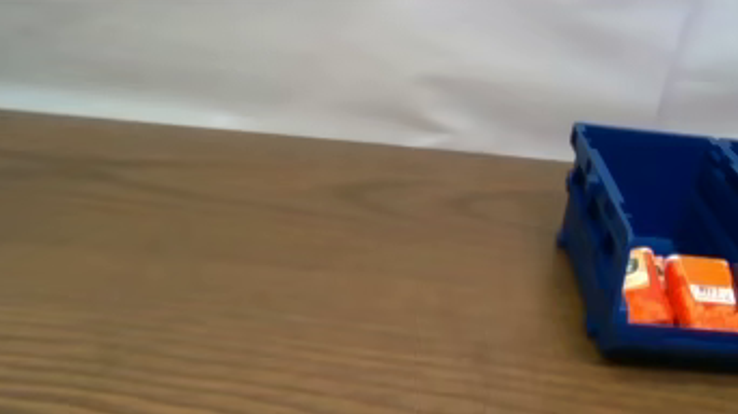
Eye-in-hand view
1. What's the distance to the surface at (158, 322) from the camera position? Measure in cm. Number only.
37.8
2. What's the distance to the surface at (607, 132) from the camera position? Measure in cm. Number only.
45.8
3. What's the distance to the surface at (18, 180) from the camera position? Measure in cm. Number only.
50.5
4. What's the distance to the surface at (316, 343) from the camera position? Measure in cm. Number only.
36.9
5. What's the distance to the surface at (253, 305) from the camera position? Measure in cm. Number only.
39.7
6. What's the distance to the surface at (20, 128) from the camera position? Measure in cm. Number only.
58.3
